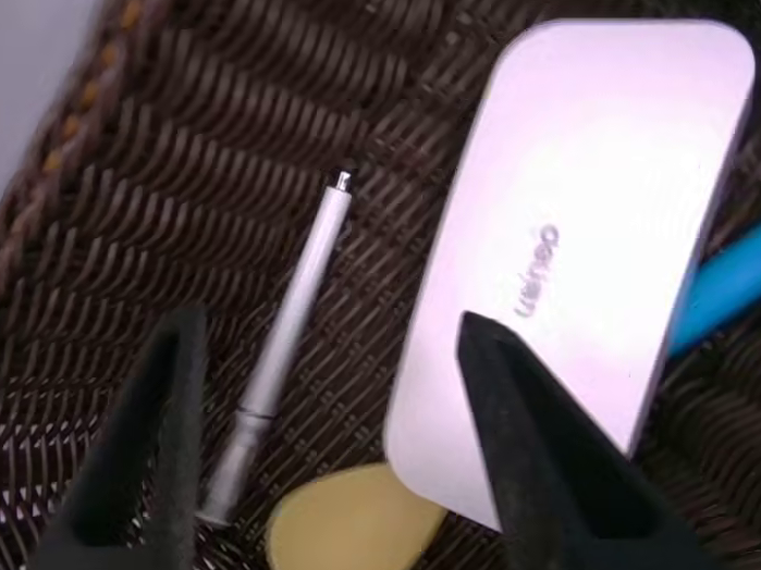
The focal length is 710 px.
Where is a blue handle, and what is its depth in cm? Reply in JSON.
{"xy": [756, 270], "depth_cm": 17.1}
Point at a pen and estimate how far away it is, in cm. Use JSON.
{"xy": [282, 342], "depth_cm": 25.5}
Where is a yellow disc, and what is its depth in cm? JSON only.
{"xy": [347, 537], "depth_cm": 21.8}
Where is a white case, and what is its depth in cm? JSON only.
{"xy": [576, 244], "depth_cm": 16.5}
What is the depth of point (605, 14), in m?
0.200
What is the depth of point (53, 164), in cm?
18.0
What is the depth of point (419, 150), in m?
0.230
